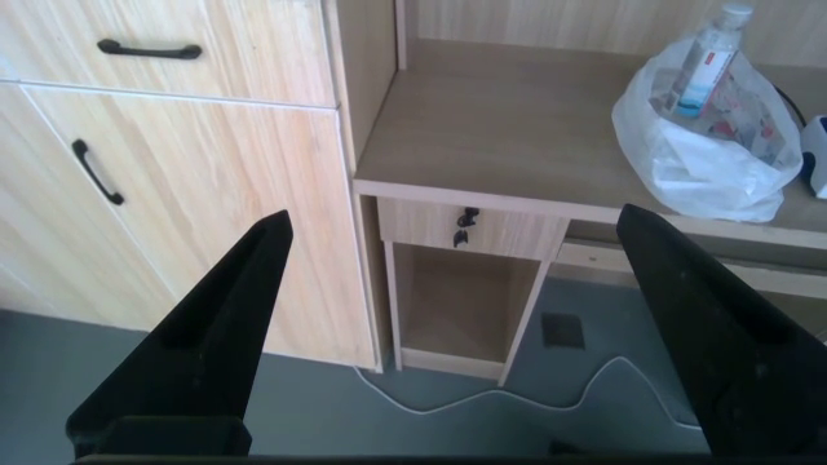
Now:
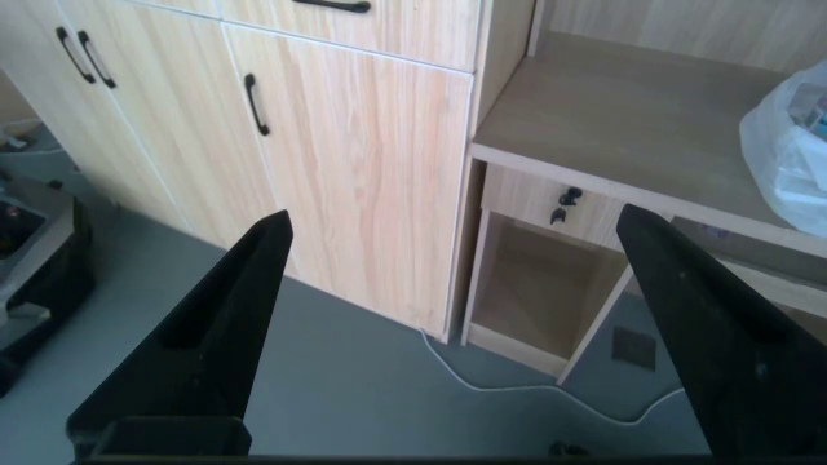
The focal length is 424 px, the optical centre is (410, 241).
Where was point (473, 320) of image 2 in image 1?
[403, 345]
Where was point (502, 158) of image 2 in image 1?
[389, 190]
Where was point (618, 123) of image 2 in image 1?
[500, 130]
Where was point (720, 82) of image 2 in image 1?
[587, 71]
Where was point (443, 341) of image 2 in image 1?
[378, 371]
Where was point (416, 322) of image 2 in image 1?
[344, 360]
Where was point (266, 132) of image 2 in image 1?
[120, 200]
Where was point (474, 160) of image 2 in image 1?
[362, 196]
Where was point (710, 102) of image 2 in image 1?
[582, 94]
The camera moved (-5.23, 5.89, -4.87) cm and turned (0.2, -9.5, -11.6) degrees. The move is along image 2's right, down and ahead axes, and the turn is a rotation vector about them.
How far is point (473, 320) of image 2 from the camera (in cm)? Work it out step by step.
Same point in image 1: (403, 345)
Lens distortion: small
With the camera's turn undone = (403, 345) rotated by (-0.2, 9.5, 11.6) degrees = (452, 351)
Parallax in y = 351 − 320 = 31 px
Pixels from centre = 351 − 241 = 110 px
Depth = (focal length × move down − pixels from centre × move ahead) / parallax = (424 × 5.89 − 110 × (-4.87)) / 31 = (2497.36 − (-535.7)) / 31 = 3033.06 / 31 = 97.8 cm
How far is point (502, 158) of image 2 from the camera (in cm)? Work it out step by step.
Same point in image 1: (389, 190)
Lens distortion: small
With the camera's turn undone = (389, 190) rotated by (-0.2, 9.5, 11.6) degrees = (470, 195)
Parallax in y = 195 − 158 = 37 px
Pixels from centre = 195 − 241 = -46 px
Depth = (focal length × move down − pixels from centre × move ahead) / parallax = (424 × 5.89 − (-46) × (-4.87)) / 37 = (2497.36 − 224.02) / 37 = 2273.34 / 37 = 61.4 cm
